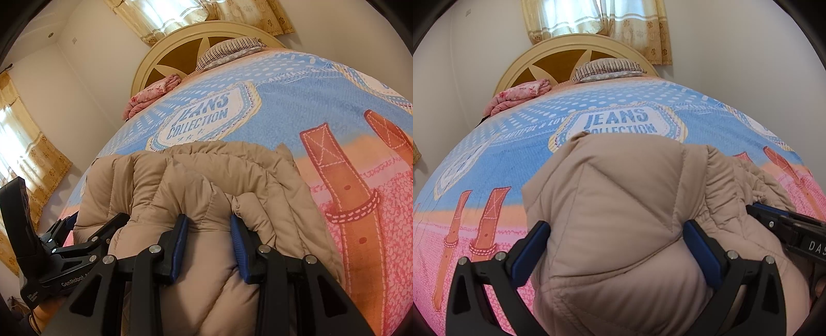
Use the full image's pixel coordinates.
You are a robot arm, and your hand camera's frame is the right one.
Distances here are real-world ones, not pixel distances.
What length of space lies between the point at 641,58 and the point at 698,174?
59.74 inches

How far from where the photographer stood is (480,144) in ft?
1.399

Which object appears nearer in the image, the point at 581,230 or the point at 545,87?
the point at 581,230

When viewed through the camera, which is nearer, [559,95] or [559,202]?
[559,202]

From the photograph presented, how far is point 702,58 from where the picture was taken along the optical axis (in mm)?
1084

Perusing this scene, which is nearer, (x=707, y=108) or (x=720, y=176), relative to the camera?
(x=720, y=176)

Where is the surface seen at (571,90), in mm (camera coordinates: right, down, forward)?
(-266, -523, 841)

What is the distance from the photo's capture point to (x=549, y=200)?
0.359 ft

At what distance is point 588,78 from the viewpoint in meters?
1.019

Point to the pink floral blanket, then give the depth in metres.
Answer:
(519, 97), 0.866 metres

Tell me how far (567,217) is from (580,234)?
0.014 m

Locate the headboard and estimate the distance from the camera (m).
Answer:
[565,49], 1.035 m

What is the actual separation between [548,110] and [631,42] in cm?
118.9

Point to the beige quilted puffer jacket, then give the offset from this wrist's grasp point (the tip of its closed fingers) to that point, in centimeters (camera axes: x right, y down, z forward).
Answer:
(619, 207), offset (0.3, -1.7, -3.4)

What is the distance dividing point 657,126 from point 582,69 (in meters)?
1.081

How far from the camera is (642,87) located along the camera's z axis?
690 millimetres

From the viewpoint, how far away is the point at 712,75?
3.534 ft

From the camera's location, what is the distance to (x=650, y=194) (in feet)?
0.341

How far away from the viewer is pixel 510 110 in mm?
779

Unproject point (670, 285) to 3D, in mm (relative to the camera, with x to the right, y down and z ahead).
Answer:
(32, 62, 73)
